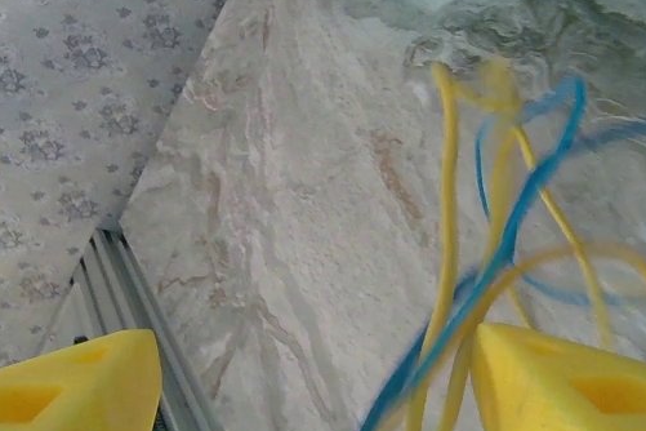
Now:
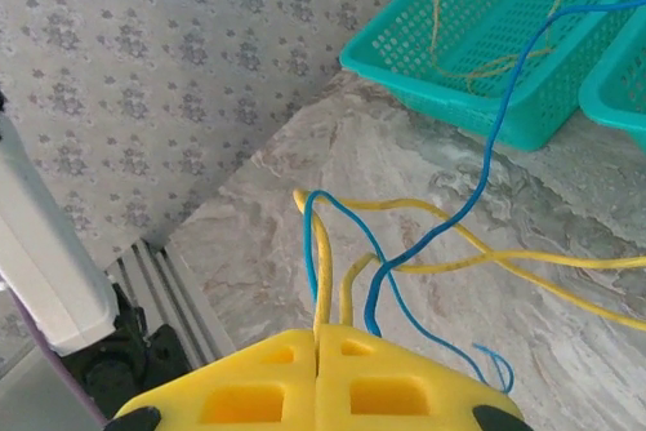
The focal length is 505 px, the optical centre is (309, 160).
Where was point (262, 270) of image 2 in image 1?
[213, 254]
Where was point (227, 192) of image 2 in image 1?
[164, 148]
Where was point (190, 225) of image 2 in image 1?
[135, 202]
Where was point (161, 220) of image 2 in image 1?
[112, 200]
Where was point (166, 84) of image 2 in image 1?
[33, 33]
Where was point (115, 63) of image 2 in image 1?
out of view
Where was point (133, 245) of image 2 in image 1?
[90, 240]
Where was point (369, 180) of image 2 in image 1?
[319, 83]
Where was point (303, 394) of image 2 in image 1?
on the gripper
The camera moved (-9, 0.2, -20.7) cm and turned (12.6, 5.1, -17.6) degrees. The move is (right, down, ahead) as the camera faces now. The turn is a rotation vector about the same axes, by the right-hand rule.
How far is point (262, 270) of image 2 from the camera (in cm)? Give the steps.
In image 1: (213, 254)
Lens distortion: small
Without the rotation = (213, 254) rotated by (-12.6, -5.1, 17.6) degrees = (114, 333)
Parallax in x = 114 - 262 = -148 px
Pixels from centre = 114 - 309 = -195 px
Depth = (focal length * move right - pixels from centre * move ahead) / parallax = (505 * (-9) - (-195) * (-20.7)) / (-148) = (-4545 - 4036.5) / (-148) = -8581.5 / (-148) = 58.0 cm
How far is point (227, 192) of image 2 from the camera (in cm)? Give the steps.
In image 1: (164, 148)
Lens distortion: small
Without the rotation = (164, 148) rotated by (-12.6, -5.1, 17.6) degrees = (106, 207)
Parallax in x = 106 - 227 = -121 px
Pixels from centre = 106 - 309 = -203 px
Depth = (focal length * move right - pixels from centre * move ahead) / parallax = (505 * (-9) - (-203) * (-20.7)) / (-121) = (-4545 - 4202.1) / (-121) = -8747.1 / (-121) = 72.3 cm
